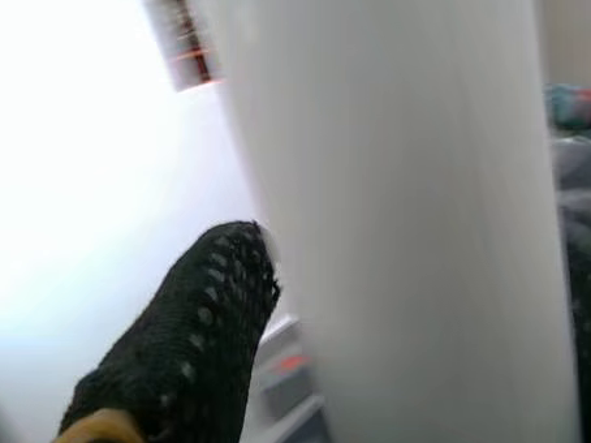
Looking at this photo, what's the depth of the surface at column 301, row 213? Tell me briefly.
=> About 57 millimeters.
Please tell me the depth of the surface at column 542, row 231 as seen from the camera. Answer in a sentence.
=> I'd say 53 millimeters.
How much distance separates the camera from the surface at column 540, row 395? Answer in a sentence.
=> It's roughly 58 millimeters from the lens.
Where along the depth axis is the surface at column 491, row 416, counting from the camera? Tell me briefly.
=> Looks like 58 millimeters.
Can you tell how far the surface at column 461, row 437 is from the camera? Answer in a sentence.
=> The camera is 59 millimeters from the surface at column 461, row 437.
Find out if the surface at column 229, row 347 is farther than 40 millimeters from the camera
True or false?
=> True
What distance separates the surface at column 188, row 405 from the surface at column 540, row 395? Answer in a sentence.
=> I get 41 millimeters.
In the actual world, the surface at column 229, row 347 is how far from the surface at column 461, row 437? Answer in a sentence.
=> That's roughly 32 millimeters.
